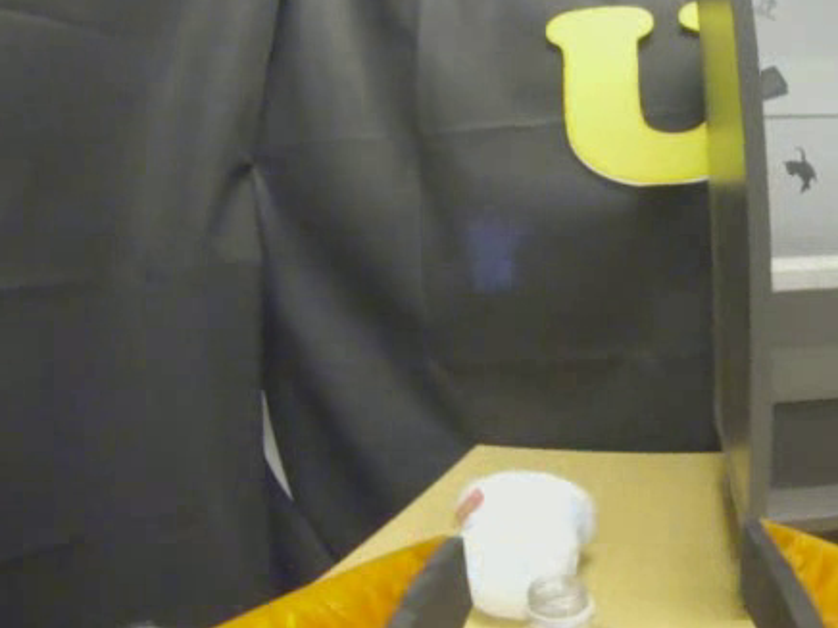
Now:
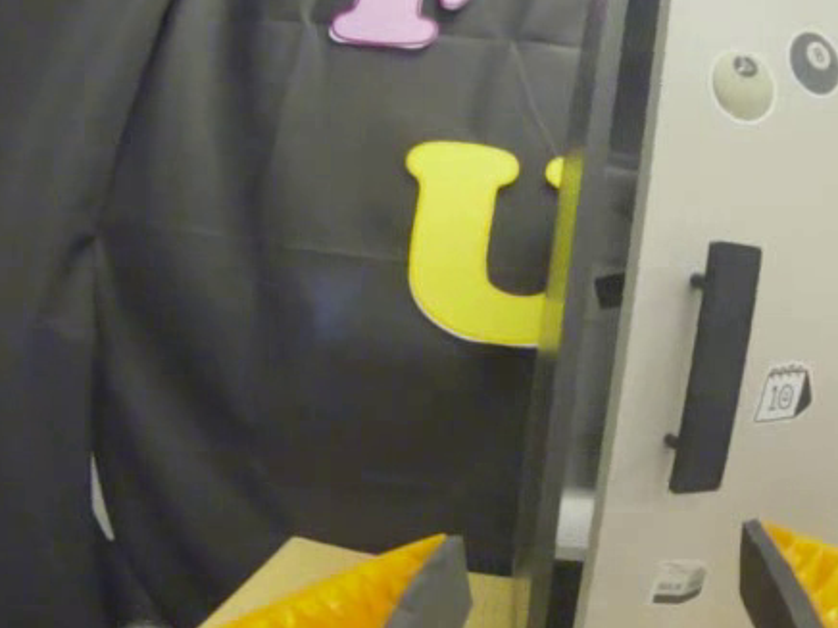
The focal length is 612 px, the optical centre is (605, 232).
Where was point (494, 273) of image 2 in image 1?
[650, 116]
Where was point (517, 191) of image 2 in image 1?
[657, 39]
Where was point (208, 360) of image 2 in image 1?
[378, 254]
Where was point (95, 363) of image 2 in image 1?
[259, 285]
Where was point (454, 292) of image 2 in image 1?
[614, 140]
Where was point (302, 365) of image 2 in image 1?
[475, 239]
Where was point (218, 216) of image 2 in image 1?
[373, 117]
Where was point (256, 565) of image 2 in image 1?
[427, 485]
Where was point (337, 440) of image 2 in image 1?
[518, 311]
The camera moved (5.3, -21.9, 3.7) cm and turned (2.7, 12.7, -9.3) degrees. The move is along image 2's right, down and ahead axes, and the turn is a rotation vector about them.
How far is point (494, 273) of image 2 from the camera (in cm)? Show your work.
In image 1: (650, 116)
Lens distortion: too large to triangulate
Depth ≈ 86.1 cm
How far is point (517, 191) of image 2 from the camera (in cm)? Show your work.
In image 1: (657, 39)
Lens distortion: too large to triangulate
Depth ≈ 88.4 cm
